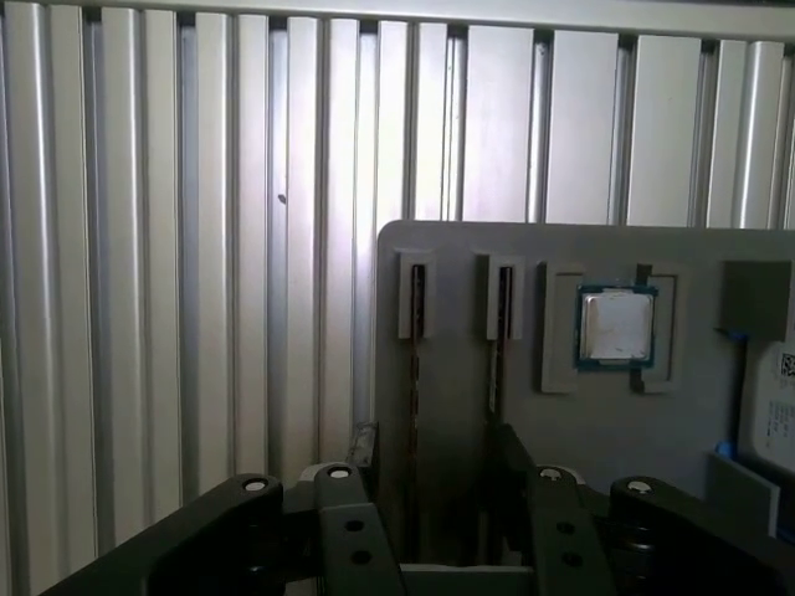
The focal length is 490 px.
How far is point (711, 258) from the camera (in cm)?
22.5
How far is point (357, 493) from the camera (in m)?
0.104
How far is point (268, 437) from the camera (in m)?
0.233
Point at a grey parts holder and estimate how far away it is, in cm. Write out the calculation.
Location: (603, 422)
Edge pixels: (376, 390), (734, 400)
Span in pixels = sqrt((734 - 376)^2 + (400 - 390)^2) = 358 px
Physical span: about 17.1 cm
Distance = focal length * physical span / span in pixels = 490 * 17.1 / 358 = 23.4 cm
